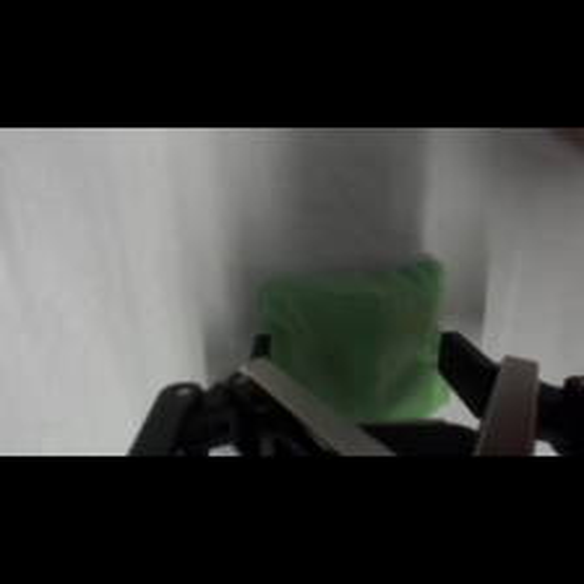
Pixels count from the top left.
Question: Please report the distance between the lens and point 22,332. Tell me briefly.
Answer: Point 22,332 sits 17cm from the camera.

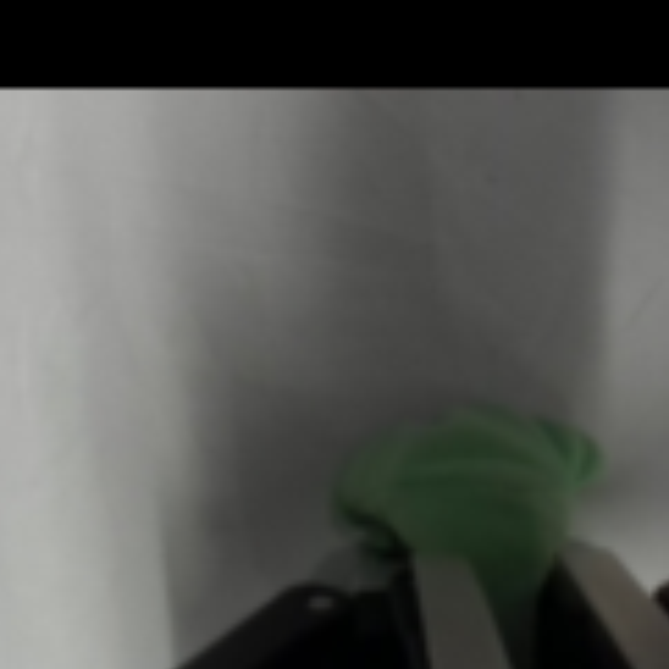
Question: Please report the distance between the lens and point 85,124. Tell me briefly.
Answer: Point 85,124 sits 16cm from the camera.

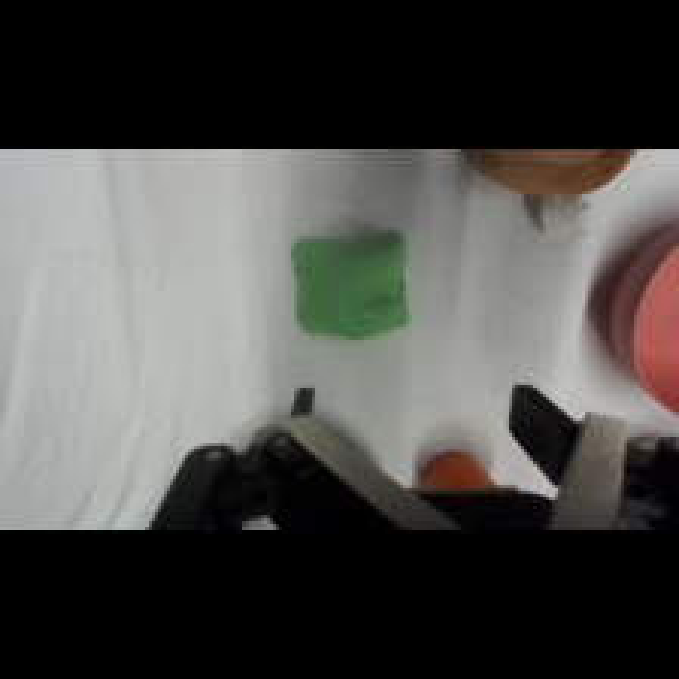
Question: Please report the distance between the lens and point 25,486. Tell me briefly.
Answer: Point 25,486 sits 38cm from the camera.

